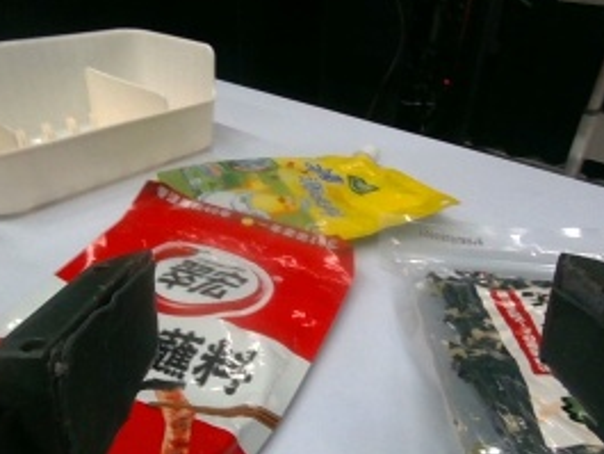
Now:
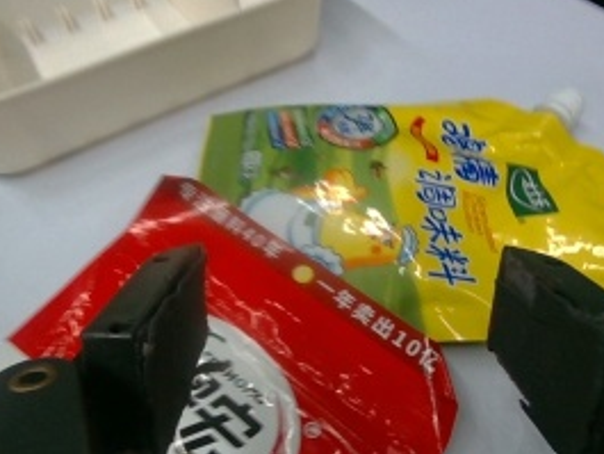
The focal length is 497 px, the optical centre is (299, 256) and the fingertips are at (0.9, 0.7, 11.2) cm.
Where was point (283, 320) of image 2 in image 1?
[242, 240]
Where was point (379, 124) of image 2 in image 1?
[268, 163]
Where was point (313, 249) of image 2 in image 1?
[249, 211]
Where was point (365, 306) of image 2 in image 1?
[289, 229]
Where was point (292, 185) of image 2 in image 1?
[226, 188]
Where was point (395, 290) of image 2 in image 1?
[303, 221]
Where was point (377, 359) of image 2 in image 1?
[303, 249]
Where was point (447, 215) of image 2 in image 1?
[321, 194]
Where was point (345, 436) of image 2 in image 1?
[297, 280]
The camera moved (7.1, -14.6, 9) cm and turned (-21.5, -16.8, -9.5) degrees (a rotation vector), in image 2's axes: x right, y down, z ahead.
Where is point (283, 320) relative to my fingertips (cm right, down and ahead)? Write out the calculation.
In image 1: (242, 240)
Lens distortion: small
With the camera's turn undone = (242, 240) rotated by (21.5, 16.8, 9.5) degrees = (412, 42)
Parallax in y = 42 - 320 = -278 px
Pixels from centre = 42 - 256 = -214 px
Depth = (focal length × move down - pixels from centre × move ahead) / parallax = (497 × (-14.6) - (-214) × 9) / (-278) = (-7256.2 - (-1926)) / (-278) = -5330.2 / (-278) = 19.2 cm
Right of the camera = (x - centre x) × depth / focal length = (283 - 299) × 19.2 / 497 = -0.6 cm
Down from the camera = (y - centre y) × depth / focal length = (320 - 256) × 19.2 / 497 = 2.5 cm
From the fingertips = (right, down, depth) - fingertips = (-0.6, 2.5, 19.2) - (0.9, 0.7, 11.2) = (-1.5, 1.8, 8.0) cm
Between the fingers? no
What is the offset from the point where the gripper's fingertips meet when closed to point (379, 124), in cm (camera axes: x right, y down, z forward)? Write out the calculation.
In image 1: (268, 163)
Lens distortion: small
With the camera's turn undone = (268, 163) rotated by (21.5, 16.8, 9.5) degrees = (461, -55)
Parallax in y = -55 - 124 = -179 px
Pixels from centre = -55 - 256 = -311 px
Depth = (focal length × move down - pixels from centre × move ahead) / parallax = (497 × (-14.6) - (-311) × 9) / (-179) = (-7256.2 - (-2799)) / (-179) = -4457.2 / (-179) = 24.9 cm
Right of the camera = (x - centre x) × depth / focal length = (379 - 299) × 24.9 / 497 = 4.0 cm
Down from the camera = (y - centre y) × depth / focal length = (124 - 256) × 24.9 / 497 = -6.6 cm
From the fingertips = (right, down, depth) - fingertips = (4.0, -6.6, 24.9) - (0.9, 0.7, 11.2) = (3.1, -7.3, 13.7) cm
Between the fingers? no
